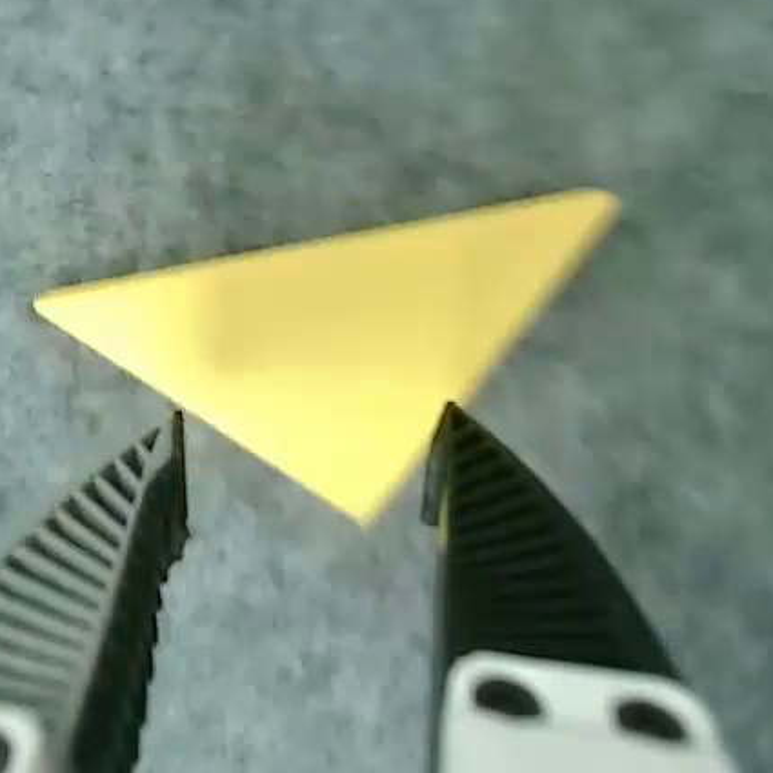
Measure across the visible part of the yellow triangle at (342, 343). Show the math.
True span ≈ 5.3 cm
Edge pixels: (323, 240), (375, 514)
Apparent span = sqrt((375 - 323)^2 + (514 - 240)^2) = 279 px
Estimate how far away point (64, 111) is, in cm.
13.5
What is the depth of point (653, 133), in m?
0.14
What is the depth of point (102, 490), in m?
0.11
